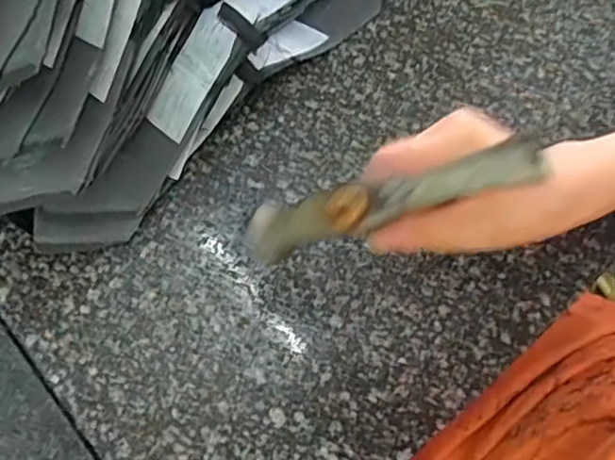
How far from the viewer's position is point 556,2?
1.479ft

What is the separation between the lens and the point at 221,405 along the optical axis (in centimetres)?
36.4

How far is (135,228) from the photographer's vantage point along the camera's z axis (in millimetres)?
393

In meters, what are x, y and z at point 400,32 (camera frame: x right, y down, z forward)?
(0.070, -0.149, 0.444)

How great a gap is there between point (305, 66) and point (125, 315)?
0.713 feet

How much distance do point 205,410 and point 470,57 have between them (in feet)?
1.021

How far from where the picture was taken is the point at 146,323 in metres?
0.379

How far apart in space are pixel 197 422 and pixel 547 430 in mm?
248

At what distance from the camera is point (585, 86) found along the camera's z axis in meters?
0.429

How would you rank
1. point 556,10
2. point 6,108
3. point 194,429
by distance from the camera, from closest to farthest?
point 6,108 < point 194,429 < point 556,10

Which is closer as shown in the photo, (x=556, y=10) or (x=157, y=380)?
(x=157, y=380)

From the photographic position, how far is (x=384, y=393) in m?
0.368

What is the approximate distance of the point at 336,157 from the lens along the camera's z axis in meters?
0.415

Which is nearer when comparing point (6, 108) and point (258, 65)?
point (6, 108)

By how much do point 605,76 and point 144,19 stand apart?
0.326 meters

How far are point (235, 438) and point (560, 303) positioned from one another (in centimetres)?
22.5

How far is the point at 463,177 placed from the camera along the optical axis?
248mm

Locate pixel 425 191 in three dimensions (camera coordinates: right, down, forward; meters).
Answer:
(0.050, -0.016, 0.252)

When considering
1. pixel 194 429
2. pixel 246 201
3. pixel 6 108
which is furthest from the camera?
pixel 246 201

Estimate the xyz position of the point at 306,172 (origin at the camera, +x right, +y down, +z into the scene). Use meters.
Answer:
(-0.001, -0.041, 0.413)

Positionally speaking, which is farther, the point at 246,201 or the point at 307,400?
the point at 246,201

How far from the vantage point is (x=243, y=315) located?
382mm

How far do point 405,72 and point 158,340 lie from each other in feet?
0.847
